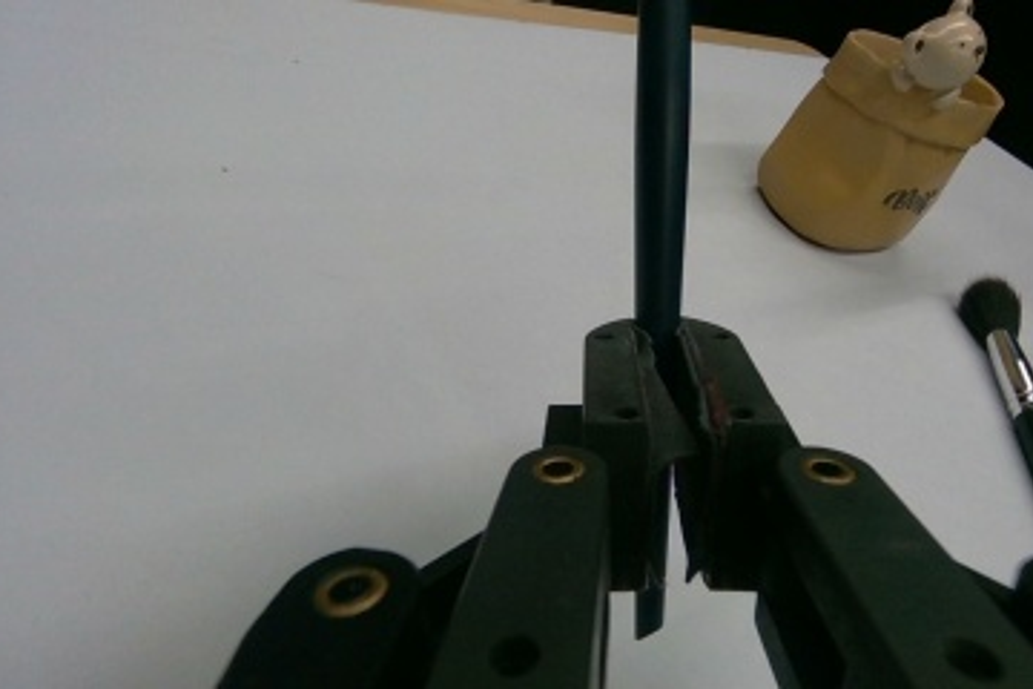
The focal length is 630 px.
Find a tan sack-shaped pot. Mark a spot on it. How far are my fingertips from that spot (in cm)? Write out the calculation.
Where the fingertips would meet: pixel (647, 386), depth ≈ 11.4 cm
Tan sack-shaped pot: pixel (865, 150), depth ≈ 26.1 cm
Forward = object depth − fingertip depth = 26.1 − 11.4 = 14.7 cm
Right of the fingertips ≈ 10.4 cm
Down from the fingertips ≈ -8.9 cm
Distance = √(forward² + right² + down²) = √(14.7² + 10.4² + (-8.9)²) = 20.1 cm
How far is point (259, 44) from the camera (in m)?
0.266
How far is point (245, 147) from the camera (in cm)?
21.4
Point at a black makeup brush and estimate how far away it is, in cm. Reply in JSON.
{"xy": [988, 308], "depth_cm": 27.2}
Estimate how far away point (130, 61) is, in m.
0.228
